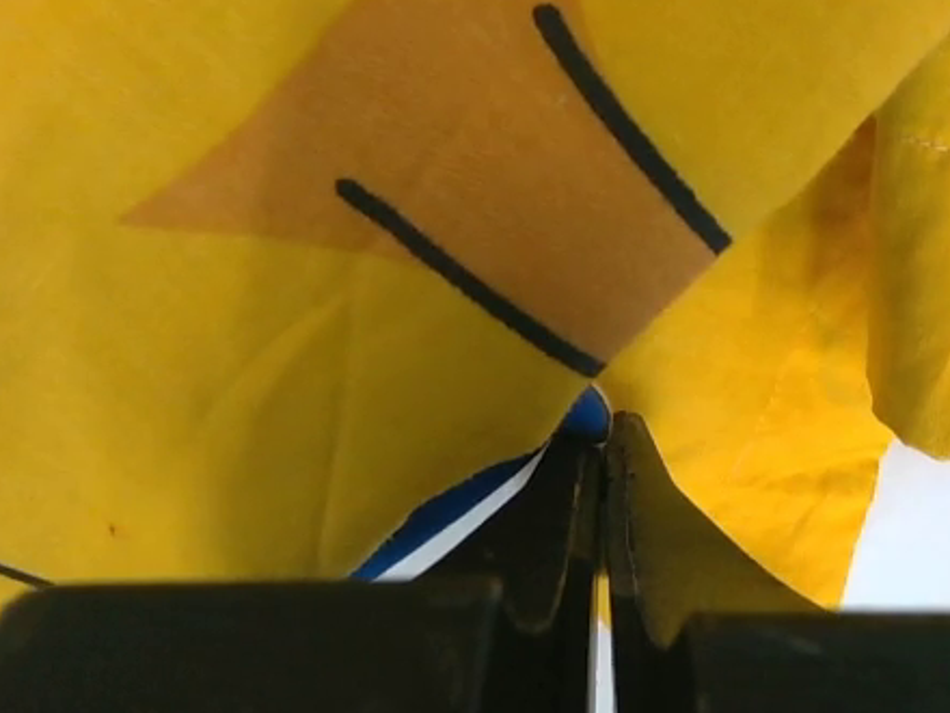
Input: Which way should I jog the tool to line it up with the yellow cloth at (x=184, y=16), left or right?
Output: left
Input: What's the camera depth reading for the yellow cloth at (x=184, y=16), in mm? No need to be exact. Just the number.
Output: 88
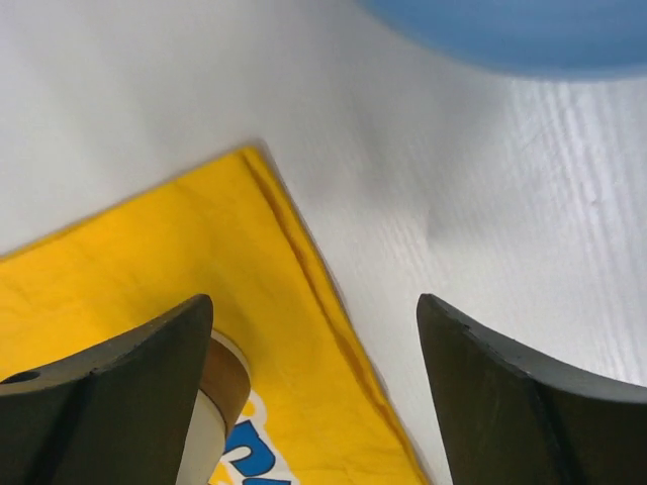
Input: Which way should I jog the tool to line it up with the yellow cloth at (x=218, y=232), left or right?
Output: left
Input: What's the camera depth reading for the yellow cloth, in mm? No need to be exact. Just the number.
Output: 197
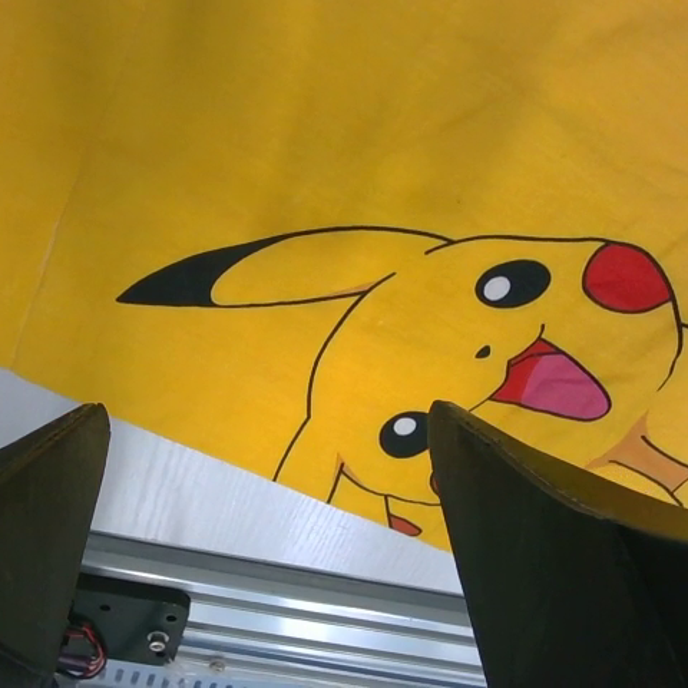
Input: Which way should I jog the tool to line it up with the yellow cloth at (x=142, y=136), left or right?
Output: left
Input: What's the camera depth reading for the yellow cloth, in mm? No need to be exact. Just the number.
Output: 197
